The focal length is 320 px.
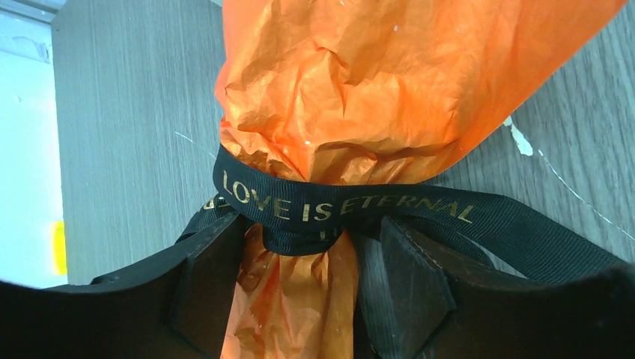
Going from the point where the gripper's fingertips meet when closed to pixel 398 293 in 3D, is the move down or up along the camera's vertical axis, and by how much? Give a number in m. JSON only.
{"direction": "down", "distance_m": 0.024}

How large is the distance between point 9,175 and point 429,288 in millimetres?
576

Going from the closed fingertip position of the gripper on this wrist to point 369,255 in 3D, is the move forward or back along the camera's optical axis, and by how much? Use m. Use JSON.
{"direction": "forward", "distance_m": 0.023}

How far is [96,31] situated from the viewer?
14.79 inches

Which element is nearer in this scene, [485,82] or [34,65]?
[485,82]

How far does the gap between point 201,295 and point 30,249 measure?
51.0cm

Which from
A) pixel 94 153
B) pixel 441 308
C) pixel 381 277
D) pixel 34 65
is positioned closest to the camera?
pixel 441 308

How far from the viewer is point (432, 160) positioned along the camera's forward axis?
11.9cm

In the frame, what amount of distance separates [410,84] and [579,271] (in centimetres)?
9.1

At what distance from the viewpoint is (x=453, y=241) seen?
0.138 meters

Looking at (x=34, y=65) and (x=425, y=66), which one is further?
(x=34, y=65)

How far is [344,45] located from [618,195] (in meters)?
0.110

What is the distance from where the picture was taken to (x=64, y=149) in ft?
1.460

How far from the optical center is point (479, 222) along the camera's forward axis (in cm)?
13.0

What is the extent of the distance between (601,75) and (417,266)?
9.8cm

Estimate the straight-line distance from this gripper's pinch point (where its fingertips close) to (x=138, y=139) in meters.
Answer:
0.252

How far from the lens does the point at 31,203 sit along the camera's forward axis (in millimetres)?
455

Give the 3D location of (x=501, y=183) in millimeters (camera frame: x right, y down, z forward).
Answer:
(77, 1, 135)

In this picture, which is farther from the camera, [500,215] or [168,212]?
[168,212]

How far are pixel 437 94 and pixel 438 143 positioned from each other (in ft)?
0.055

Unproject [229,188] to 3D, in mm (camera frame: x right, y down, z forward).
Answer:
(-34, 3, 126)

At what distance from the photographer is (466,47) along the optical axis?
0.093 metres

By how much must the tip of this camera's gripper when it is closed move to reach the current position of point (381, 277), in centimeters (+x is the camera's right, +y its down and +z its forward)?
(3.6, 3.2, 1.8)

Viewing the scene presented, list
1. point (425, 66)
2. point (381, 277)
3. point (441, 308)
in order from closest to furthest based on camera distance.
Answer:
point (441, 308) → point (425, 66) → point (381, 277)

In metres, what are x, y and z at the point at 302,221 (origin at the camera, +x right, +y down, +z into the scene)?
(-0.006, 0.015, 0.120)

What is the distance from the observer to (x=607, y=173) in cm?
11.5

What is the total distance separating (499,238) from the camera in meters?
0.129
